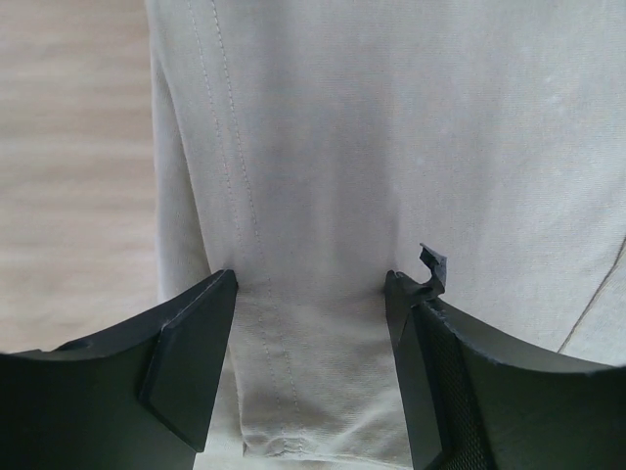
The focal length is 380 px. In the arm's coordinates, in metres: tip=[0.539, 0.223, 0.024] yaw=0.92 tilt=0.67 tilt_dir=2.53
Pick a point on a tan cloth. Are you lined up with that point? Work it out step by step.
Tan cloth: pixel (335, 134)
Where the gripper would land if lowered straight down: (307, 280)
Error right in the image ~ 0.010 m
Error up in the image ~ 0.055 m
Image right, in the arm's axes = (cos(yaw), sin(yaw)) = (cos(0.92), sin(0.92)) = (0.606, 0.796)
Image up, in the arm's axes = (-sin(yaw), cos(yaw)) = (-0.796, 0.606)
Move = error right * image right + error up * image up = 0.010 * (0.606, 0.796) + 0.055 * (-0.796, 0.606) = (-0.038, 0.041) m
Goal = tip + move = (0.539, 0.223) + (-0.038, 0.041) = (0.501, 0.264) m
Length of the move = sqrt((-0.038)**2 + 0.041**2) = 0.056 m
Lined up (within 0.02 m)? 0.056 >= 0.02, so no
